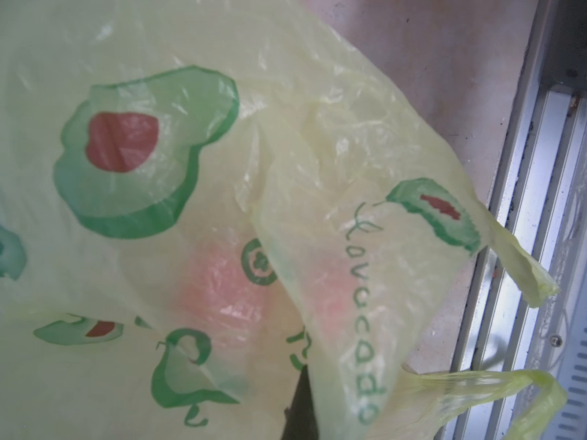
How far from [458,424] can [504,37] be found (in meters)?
0.34

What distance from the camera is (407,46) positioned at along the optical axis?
22.3 centimetres

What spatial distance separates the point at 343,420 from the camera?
0.06 m

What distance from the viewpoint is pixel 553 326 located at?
0.21 m

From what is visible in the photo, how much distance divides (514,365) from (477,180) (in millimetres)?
164

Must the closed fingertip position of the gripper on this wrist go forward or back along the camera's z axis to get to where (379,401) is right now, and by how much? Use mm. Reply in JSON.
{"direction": "back", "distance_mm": 30}

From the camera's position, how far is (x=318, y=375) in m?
0.07

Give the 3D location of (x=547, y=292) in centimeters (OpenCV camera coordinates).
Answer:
(22.8, 6.0, 20.3)

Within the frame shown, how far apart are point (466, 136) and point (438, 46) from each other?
80 mm

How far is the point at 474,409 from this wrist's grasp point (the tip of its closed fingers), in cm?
22.8

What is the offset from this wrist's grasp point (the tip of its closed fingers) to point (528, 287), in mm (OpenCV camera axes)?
(204, 2, 112)

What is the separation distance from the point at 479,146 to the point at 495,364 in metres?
0.19

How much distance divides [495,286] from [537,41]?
0.21m

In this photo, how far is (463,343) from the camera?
0.709 feet

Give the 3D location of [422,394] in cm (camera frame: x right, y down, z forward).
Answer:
(11.8, 15.0, 21.1)

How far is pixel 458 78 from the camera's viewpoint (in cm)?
22.0

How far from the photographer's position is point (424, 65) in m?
0.22

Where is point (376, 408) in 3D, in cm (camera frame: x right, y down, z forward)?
(2.2, 4.7, 6.2)

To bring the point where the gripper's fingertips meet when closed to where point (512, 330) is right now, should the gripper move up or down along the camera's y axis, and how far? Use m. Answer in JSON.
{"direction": "down", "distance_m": 0.041}

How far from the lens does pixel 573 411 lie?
20.2cm

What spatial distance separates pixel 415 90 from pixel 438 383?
25.3 centimetres

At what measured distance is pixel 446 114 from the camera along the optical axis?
0.723 feet
